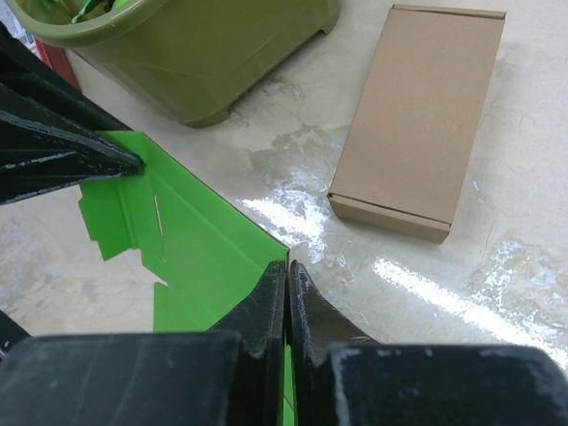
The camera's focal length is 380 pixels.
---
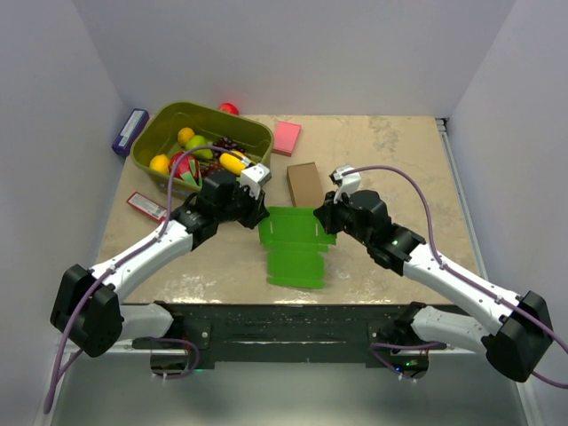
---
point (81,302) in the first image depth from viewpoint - 38.0 centimetres.
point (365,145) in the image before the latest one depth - 29.3 centimetres.
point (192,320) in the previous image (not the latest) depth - 24.2 centimetres.
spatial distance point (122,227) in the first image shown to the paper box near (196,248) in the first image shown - 6.9 centimetres.
